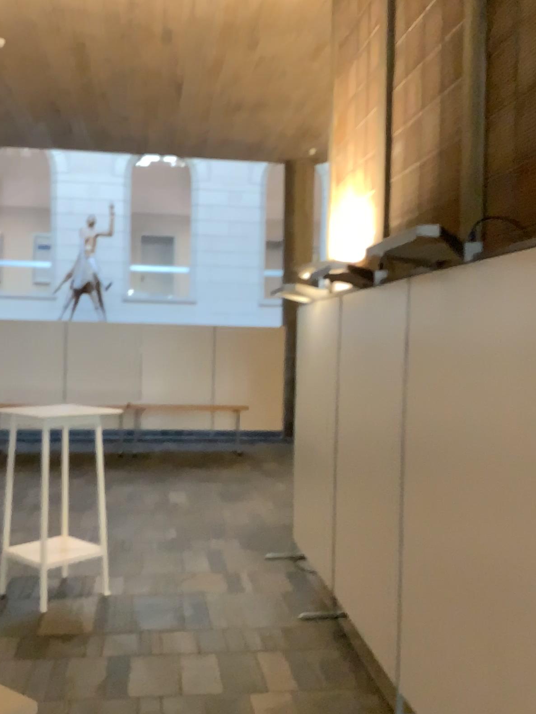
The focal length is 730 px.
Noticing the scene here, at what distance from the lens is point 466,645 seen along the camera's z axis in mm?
2531

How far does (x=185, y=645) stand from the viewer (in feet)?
12.6

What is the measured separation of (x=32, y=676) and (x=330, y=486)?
6.35ft

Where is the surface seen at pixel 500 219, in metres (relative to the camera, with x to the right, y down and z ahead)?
(0.92, -0.54, 2.90)

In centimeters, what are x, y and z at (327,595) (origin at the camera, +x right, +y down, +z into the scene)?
(37, 148, 455)

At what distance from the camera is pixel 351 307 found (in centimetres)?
407

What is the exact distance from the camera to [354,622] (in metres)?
3.95

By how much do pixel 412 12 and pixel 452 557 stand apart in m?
2.80

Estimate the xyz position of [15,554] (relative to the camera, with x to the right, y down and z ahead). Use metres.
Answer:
(-1.59, 1.25, 4.57)

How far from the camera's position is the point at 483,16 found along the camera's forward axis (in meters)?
3.07

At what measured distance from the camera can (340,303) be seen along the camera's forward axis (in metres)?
4.30

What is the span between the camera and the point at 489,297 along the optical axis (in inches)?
97.0

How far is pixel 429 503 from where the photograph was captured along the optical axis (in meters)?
2.89

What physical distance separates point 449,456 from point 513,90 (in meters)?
1.42

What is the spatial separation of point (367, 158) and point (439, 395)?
231 cm

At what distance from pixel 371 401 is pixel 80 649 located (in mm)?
1975

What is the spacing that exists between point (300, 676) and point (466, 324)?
6.46ft

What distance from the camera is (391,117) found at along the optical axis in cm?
414
